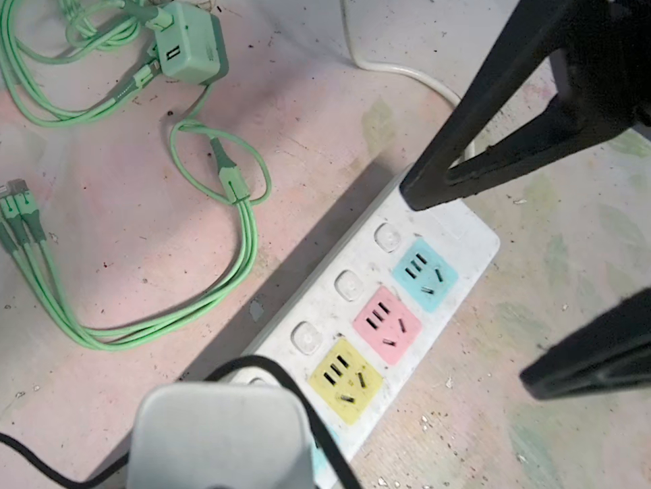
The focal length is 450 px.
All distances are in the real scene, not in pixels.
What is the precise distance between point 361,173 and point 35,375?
255 mm

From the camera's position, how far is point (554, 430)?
355 mm

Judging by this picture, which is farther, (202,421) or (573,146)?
(573,146)

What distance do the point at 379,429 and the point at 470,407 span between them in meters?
0.07

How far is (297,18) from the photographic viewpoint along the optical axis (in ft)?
1.22

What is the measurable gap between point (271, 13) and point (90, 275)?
241 millimetres

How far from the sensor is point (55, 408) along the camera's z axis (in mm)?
231

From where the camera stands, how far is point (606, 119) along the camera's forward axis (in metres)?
0.19

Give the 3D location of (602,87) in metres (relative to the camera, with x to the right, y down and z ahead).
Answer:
(0.088, -0.049, 0.178)

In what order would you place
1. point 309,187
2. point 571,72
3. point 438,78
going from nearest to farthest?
point 571,72 → point 309,187 → point 438,78

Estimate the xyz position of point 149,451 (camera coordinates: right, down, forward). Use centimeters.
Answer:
(-3.0, 3.3, 7.3)

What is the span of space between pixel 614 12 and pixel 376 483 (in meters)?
0.25

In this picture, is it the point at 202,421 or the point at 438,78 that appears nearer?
the point at 202,421

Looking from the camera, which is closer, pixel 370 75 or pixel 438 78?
pixel 370 75

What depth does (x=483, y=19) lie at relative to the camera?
1.466 ft

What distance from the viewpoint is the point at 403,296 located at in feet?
0.99

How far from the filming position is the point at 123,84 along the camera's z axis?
0.980 feet

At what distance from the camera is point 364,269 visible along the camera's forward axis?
0.974 feet

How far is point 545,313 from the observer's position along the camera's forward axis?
0.38m

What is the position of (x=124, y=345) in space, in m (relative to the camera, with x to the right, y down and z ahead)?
(-0.120, 0.057, 0.250)

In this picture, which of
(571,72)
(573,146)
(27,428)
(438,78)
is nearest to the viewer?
(571,72)

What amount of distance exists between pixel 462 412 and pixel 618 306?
22.8 cm

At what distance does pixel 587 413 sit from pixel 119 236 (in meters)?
0.34
